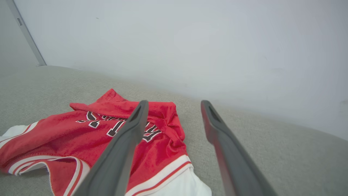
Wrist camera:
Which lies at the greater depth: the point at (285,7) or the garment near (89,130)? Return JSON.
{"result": "point at (285,7)"}
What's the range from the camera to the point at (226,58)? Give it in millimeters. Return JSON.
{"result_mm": 408}
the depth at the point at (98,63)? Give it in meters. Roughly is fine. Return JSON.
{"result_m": 0.64}
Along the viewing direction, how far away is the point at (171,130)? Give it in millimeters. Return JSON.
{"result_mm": 223}
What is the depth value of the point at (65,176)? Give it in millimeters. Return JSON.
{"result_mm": 157}
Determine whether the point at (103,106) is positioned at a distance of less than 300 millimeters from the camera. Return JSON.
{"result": true}
